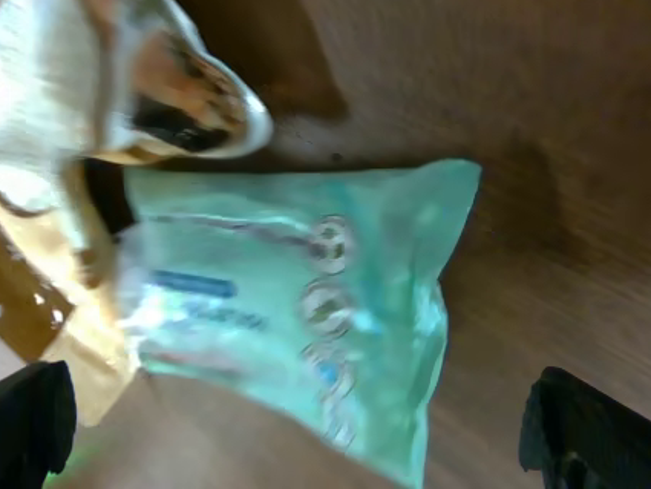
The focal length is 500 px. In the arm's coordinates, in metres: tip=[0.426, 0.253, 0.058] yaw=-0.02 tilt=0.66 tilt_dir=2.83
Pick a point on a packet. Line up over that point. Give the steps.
Packet: pixel (296, 305)
Spot straight below the gripper: (362, 336)
Error right in the picture ≈ -0.017 m
Error up in the picture ≈ 0.004 m
Picture right, in the arm's axes = (cos(yaw), sin(yaw)) = (cos(-0.02), sin(-0.02)) = (1.000, -0.020)
Picture up, in the arm's axes = (-sin(yaw), cos(yaw)) = (0.020, 1.000)
Move = error right × picture right + error up × picture up = -0.017 × (1.000, -0.020) + 0.004 × (0.020, 1.000) = (-0.017, 0.004) m
Target = tip + move = (0.426, 0.253) + (-0.017, 0.004) = (0.409, 0.257) m
Length of the move = √((-0.017)² + 0.004²) = 0.017 m
Lined up before the move (within 0.02 m)? 0.017 < 0.02, so yes
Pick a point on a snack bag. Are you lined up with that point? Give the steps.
Snack bag: pixel (52, 108)
Spot straight below the gripper: (362, 336)
Error right in the picture ≈ -0.110 m
Error up in the picture ≈ 0.049 m
Picture right, in the arm's axes = (cos(yaw), sin(yaw)) = (cos(-0.02), sin(-0.02)) = (1.000, -0.020)
Picture up, in the arm's axes = (-sin(yaw), cos(yaw)) = (0.020, 1.000)
Move = error right × picture right + error up × picture up = -0.110 × (1.000, -0.020) + 0.049 × (0.020, 1.000) = (-0.109, 0.051) m
Target = tip + move = (0.426, 0.253) + (-0.109, 0.051) = (0.317, 0.304) m
Length of the move = √((-0.109)² + 0.051²) = 0.120 m
Lined up (within 0.02 m)? 0.120 ≥ 0.02, so no
